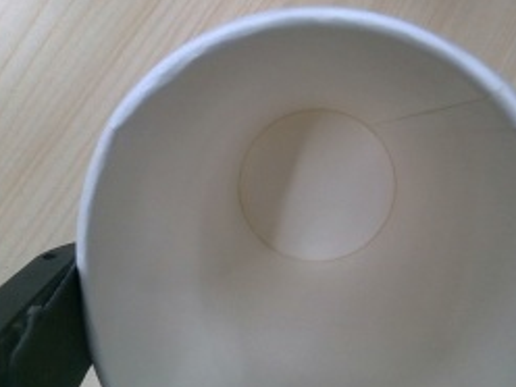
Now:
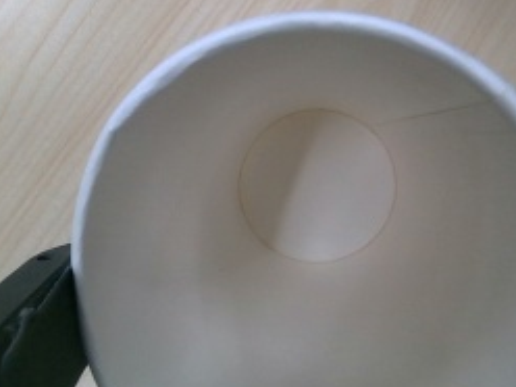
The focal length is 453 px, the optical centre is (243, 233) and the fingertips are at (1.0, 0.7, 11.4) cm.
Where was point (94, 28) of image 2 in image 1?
[62, 39]
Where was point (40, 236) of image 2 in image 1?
[13, 243]
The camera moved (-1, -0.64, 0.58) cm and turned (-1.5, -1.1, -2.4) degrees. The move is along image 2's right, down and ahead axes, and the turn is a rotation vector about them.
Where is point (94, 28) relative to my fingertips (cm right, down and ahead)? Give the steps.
In image 1: (62, 39)
Lens distortion: small
Without the rotation = (62, 39) rotated by (1.5, 1.1, 2.4) degrees = (78, 19)
Shift in x = 78 - 94 = -16 px
Pixels from centre = 78 - 243 = -165 px
Depth = (focal length * move right - pixels from centre * move ahead) / shift = (453 * (-1) - (-165) * 0.58) / (-16) = (-453 - (-95.7)) / (-16) = -357.3 / (-16) = 22.3 cm
Right of the camera = (x - centre x) * depth / focal length = (94 - 243) * 22.3 / 453 = -7.3 cm
Down from the camera = (y - centre y) * depth / focal length = (28 - 233) * 22.3 / 453 = -10.1 cm
From the fingertips = (right, down, depth) - fingertips = (-7.3, -10.1, 22.3) - (1.0, 0.7, 11.4) = (-8.3, -10.8, 10.9) cm
Between the fingers? no
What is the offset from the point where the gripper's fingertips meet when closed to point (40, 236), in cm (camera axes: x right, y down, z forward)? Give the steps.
In image 1: (13, 243)
Lens distortion: small
Without the rotation = (13, 243) rotated by (1.5, 1.1, 2.4) degrees = (24, 222)
Shift in x = 24 - 40 = -16 px
Pixels from centre = 24 - 243 = -219 px
Depth = (focal length * move right - pixels from centre * move ahead) / shift = (453 * (-1) - (-219) * 0.58) / (-16) = (-453 - (-127.02)) / (-16) = -325.98 / (-16) = 20.4 cm
Right of the camera = (x - centre x) * depth / focal length = (40 - 243) * 20.4 / 453 = -9.1 cm
Down from the camera = (y - centre y) * depth / focal length = (236 - 233) * 20.4 / 453 = 0.1 cm
From the fingertips = (right, down, depth) - fingertips = (-9.1, 0.1, 20.4) - (1.0, 0.7, 11.4) = (-10.1, -0.6, 9.0) cm
Between the fingers? no
